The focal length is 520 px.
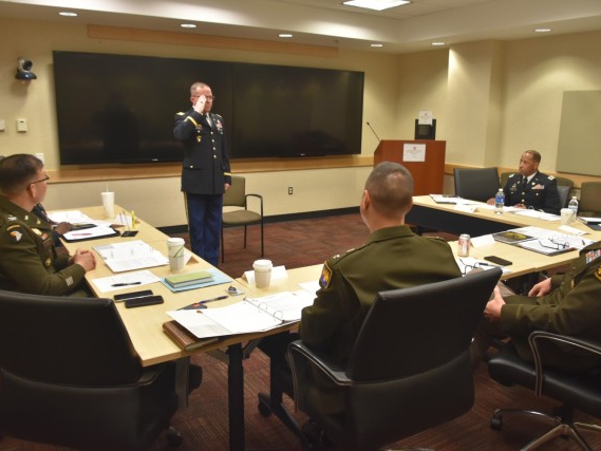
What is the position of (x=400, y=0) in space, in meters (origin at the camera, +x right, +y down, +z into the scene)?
(1.05, -2.35, 5.39)

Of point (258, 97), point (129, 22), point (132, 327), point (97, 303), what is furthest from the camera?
point (258, 97)

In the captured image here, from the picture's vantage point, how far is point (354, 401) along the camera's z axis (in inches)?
60.2

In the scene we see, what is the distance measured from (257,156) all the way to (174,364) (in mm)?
4956

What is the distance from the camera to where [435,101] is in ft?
23.4

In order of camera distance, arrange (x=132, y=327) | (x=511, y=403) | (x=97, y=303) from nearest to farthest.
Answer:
(x=97, y=303) → (x=132, y=327) → (x=511, y=403)

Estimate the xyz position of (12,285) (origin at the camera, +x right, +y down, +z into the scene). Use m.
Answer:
(-1.13, 0.24, 2.05)

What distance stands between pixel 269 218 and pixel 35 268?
4841mm

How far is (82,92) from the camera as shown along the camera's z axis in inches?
211

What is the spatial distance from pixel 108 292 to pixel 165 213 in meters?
3.99

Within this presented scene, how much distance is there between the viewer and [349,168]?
734 cm

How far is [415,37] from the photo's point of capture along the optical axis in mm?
6309

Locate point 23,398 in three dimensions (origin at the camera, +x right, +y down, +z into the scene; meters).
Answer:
(-0.82, 0.51, 1.55)

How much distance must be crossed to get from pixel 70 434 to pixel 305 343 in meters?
0.75

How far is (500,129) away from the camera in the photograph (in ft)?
21.1

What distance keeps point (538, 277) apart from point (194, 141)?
2.72 meters

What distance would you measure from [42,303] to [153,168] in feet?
15.7

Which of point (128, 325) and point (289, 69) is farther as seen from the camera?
point (289, 69)

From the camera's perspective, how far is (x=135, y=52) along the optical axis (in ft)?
18.6

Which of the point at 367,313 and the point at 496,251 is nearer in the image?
the point at 367,313

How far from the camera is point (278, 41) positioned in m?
6.44

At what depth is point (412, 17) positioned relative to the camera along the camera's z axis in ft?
20.5

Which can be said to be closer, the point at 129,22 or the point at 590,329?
the point at 590,329
